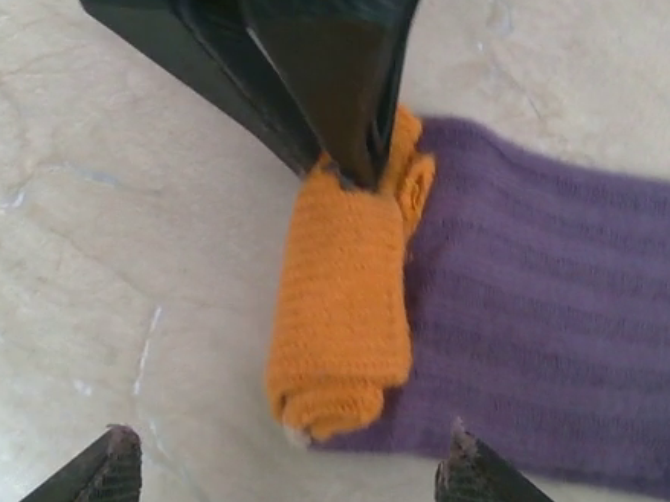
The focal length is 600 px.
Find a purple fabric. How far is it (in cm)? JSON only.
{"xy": [594, 336], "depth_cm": 16.0}
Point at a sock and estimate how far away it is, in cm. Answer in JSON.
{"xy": [341, 341], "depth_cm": 11.9}
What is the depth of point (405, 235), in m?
0.14
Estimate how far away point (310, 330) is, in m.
0.12
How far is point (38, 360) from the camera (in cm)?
14.2
